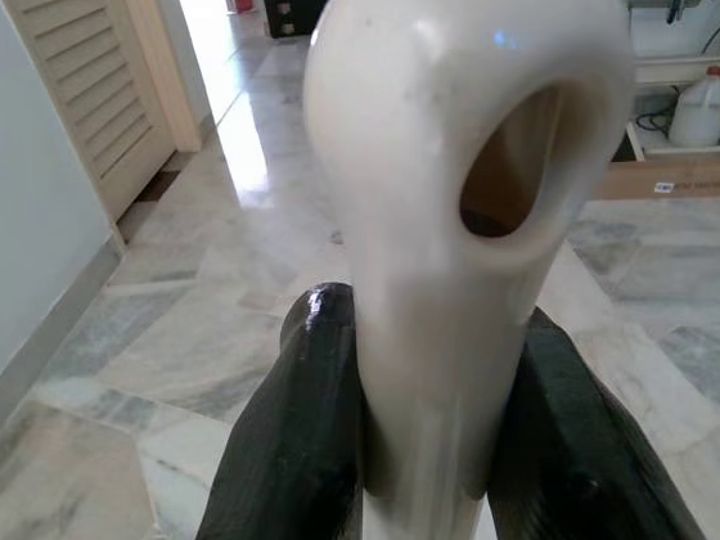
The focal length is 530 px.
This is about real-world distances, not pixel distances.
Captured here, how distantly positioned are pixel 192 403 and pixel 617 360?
0.827 metres

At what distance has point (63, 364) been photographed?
1151mm

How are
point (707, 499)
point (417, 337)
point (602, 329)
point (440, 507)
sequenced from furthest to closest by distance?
1. point (602, 329)
2. point (707, 499)
3. point (440, 507)
4. point (417, 337)

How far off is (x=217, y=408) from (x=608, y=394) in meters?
1.020

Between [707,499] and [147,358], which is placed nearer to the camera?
[707,499]

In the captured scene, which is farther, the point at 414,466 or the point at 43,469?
the point at 43,469

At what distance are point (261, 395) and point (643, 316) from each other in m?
1.178

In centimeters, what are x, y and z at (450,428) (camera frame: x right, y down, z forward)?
(1.1, 2.0, 6.5)

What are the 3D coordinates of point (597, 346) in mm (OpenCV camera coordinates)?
(473, 153, 1026)

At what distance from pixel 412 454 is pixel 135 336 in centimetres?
124.7

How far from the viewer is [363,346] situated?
64 mm

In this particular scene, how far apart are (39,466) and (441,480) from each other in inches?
43.24

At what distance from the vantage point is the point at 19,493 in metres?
0.914

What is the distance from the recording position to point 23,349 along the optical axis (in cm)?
109.1

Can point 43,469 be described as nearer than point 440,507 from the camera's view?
No

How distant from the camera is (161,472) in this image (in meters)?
0.913

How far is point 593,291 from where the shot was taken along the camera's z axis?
115.5 cm

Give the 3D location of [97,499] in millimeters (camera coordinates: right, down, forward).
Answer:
(-439, 384, 889)

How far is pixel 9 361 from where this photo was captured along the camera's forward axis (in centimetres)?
105.2

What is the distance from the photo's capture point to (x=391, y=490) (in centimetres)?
7.6

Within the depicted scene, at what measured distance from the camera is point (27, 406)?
1063 millimetres

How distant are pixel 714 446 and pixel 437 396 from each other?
100.5cm

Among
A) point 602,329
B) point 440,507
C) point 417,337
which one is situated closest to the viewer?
point 417,337
